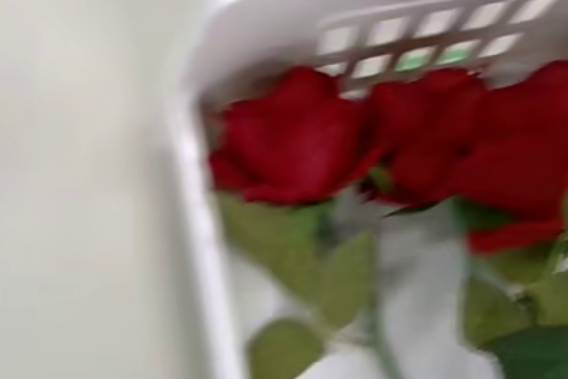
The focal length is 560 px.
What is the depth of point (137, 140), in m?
0.328
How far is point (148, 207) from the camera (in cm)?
32.2
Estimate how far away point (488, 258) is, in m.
0.292
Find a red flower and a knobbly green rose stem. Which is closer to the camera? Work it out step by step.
Red flower: at (299, 140), depth ≈ 25.3 cm
Knobbly green rose stem: at (391, 371), depth ≈ 29.8 cm
Depths: 25.3 < 29.8
Answer: red flower
